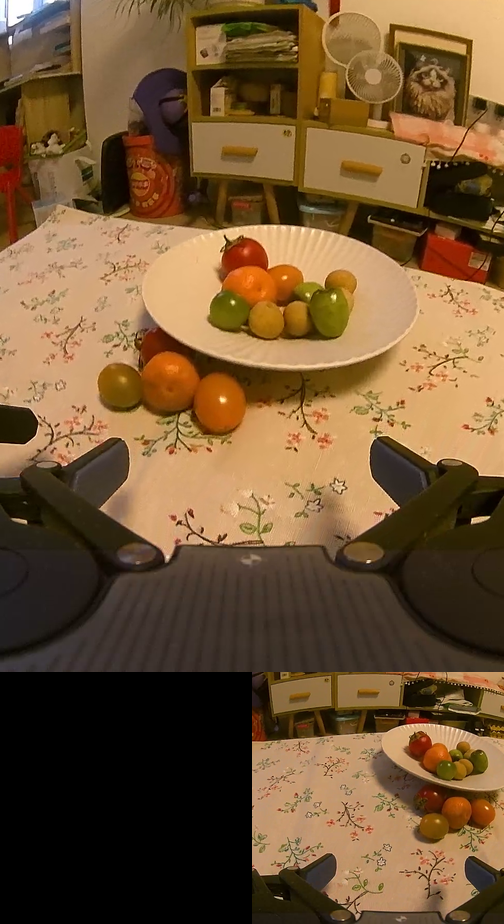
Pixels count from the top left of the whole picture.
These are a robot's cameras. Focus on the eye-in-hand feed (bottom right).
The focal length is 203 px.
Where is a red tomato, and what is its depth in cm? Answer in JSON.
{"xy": [430, 800], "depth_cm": 22.9}
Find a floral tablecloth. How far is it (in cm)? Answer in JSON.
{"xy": [298, 798], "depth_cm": 24.1}
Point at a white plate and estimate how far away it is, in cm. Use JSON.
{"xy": [401, 752], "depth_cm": 30.0}
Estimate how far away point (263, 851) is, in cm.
17.7
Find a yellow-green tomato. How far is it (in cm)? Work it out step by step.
Pixel: (434, 826)
Edges: (419, 826), (448, 826)
Size in the image = 448 - 419 = 29 px
True size ~ 3.1 cm
Distance = focal length * true size / size in the image = 203 * 3.1 / 29 = 21.7 cm
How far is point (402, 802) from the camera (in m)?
0.254
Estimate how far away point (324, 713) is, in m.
1.055
